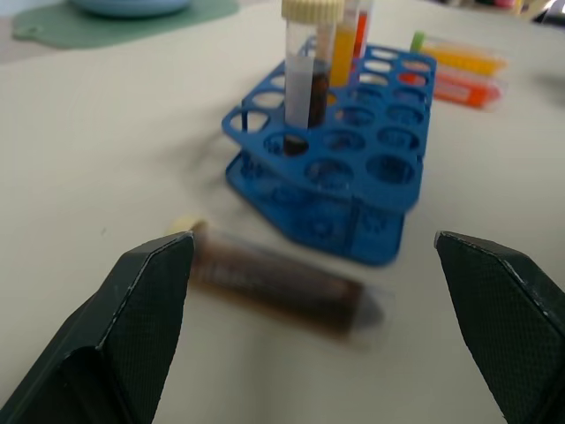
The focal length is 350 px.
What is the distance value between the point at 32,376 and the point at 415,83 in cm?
30.9

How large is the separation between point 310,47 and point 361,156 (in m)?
0.069

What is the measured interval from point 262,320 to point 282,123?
12.6 centimetres

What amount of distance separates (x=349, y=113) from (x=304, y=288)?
13.3 centimetres

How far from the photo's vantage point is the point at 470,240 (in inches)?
3.44

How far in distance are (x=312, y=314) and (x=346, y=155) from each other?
0.302 ft

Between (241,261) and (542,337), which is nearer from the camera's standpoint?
(542,337)

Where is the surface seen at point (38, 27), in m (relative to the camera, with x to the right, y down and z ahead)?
(-0.325, -0.243, 0.455)

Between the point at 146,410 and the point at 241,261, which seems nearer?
the point at 146,410

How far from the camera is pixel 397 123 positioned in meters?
0.230

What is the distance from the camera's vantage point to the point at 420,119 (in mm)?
238

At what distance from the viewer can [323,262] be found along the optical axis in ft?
0.639

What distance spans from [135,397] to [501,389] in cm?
7.3

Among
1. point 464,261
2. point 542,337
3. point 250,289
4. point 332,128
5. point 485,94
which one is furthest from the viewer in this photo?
point 485,94

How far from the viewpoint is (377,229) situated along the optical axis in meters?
0.213

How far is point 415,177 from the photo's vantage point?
18.7cm

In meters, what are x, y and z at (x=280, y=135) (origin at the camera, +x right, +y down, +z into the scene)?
(-0.003, -0.048, 0.221)

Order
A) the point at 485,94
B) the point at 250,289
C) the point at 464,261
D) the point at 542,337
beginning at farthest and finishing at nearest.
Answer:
the point at 485,94, the point at 250,289, the point at 464,261, the point at 542,337

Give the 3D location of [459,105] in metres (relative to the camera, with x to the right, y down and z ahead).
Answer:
(0.177, -0.108, 0.351)

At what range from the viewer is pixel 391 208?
0.553ft

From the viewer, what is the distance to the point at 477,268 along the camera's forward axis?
0.081 m

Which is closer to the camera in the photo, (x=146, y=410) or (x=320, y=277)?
(x=146, y=410)

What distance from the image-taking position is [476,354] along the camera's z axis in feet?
0.267
